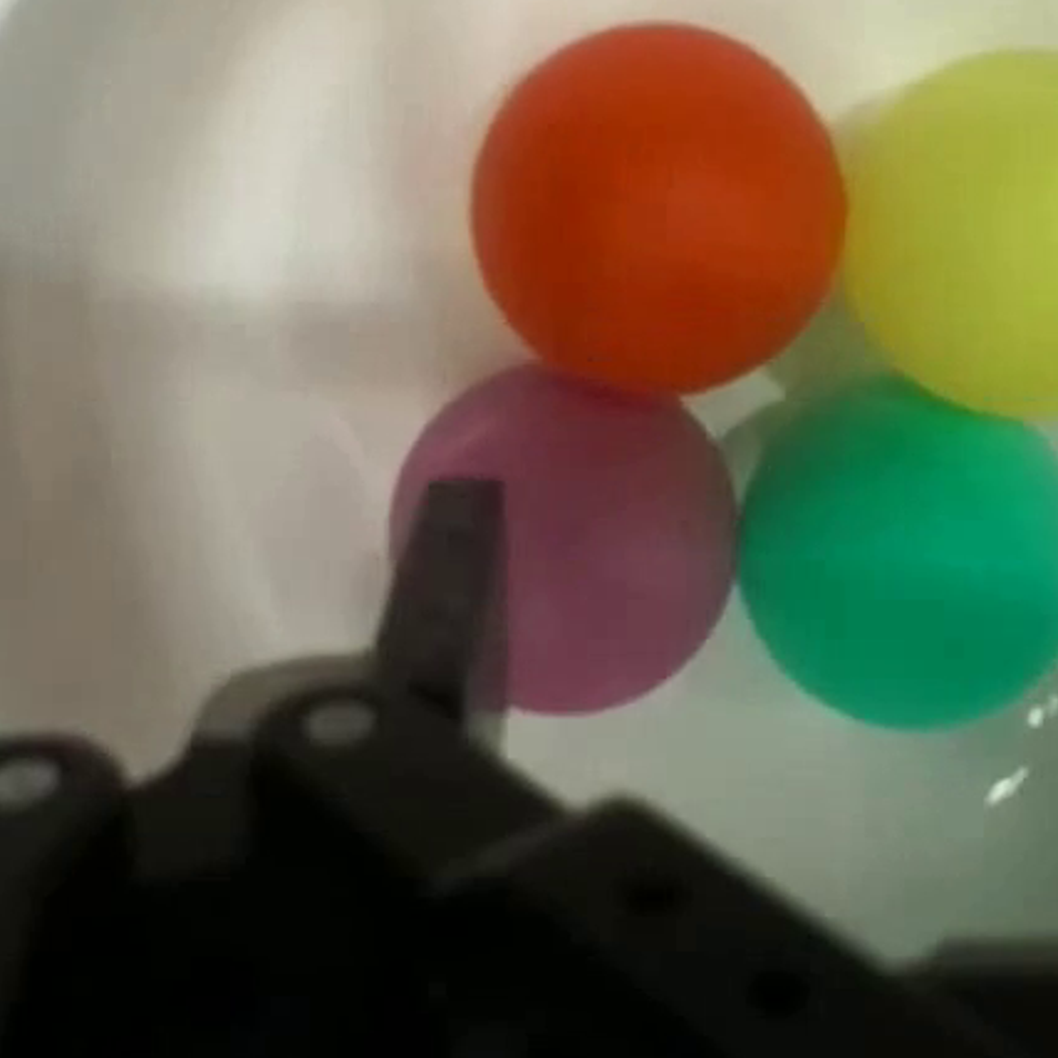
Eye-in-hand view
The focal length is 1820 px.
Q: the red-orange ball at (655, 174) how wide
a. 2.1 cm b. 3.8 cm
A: b.
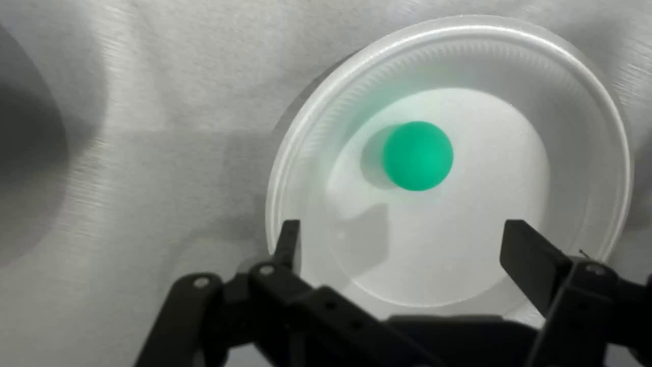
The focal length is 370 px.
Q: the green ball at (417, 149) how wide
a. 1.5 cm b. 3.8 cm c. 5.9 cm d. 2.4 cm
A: b.
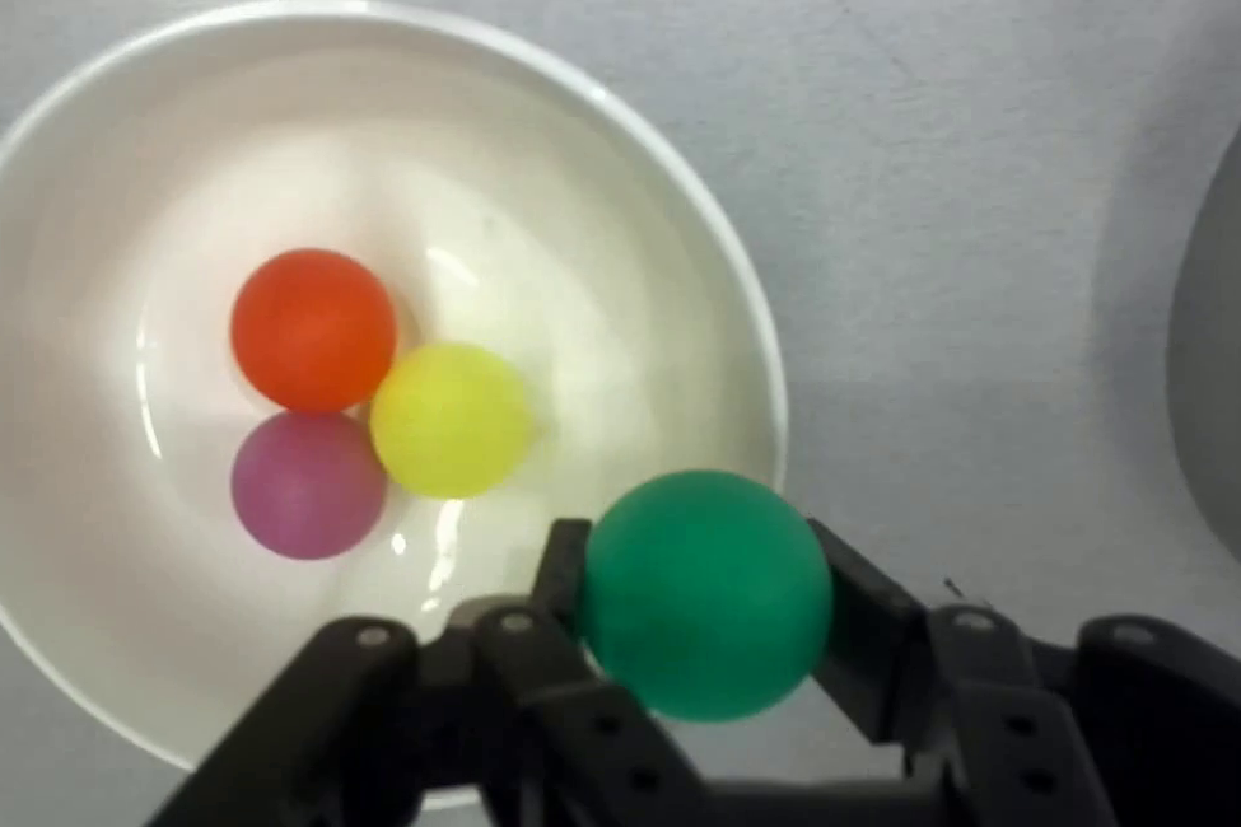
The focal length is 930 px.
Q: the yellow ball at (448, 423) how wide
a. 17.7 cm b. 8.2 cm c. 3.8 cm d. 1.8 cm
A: c.
